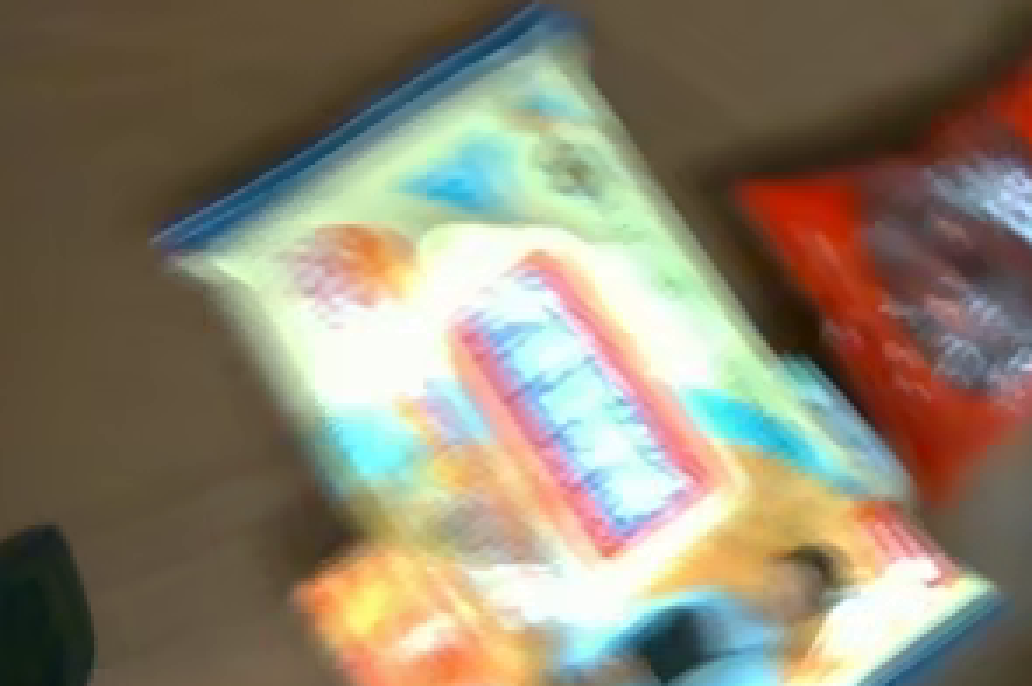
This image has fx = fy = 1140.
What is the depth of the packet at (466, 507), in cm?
32.4
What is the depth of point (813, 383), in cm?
33.8
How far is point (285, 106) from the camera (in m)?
0.36
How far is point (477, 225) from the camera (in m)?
0.33
